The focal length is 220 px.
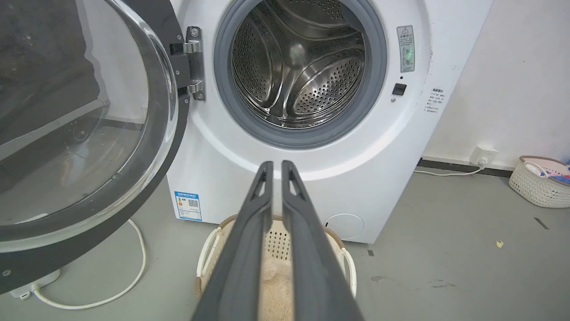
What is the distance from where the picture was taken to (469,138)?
101.6 cm

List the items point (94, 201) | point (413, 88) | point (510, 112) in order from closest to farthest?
1. point (94, 201)
2. point (413, 88)
3. point (510, 112)

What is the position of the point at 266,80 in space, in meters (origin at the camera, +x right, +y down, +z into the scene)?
(-0.060, -0.267, 0.767)

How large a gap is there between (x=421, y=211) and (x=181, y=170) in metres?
0.870

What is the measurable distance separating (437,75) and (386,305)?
547 mm

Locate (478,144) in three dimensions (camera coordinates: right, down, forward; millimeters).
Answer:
(957, -56, 1029)

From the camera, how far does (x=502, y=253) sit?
0.694 metres

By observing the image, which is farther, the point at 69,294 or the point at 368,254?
the point at 368,254

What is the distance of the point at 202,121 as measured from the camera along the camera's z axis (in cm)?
49.4

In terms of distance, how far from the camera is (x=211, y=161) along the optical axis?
529 mm

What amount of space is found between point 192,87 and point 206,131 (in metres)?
0.109

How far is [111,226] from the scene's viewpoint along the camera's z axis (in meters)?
0.346

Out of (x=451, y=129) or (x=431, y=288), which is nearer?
(x=431, y=288)

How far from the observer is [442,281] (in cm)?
60.1

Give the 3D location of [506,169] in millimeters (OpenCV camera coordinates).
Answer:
(1164, 70, 1075)

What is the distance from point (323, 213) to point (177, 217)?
0.429 meters

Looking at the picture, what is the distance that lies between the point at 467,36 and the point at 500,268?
2.392ft

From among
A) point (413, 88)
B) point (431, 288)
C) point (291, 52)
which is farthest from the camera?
point (291, 52)

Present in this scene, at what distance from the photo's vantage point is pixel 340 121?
1.569ft

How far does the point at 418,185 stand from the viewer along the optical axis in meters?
0.983

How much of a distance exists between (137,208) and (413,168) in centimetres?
57.8

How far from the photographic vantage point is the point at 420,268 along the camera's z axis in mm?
632
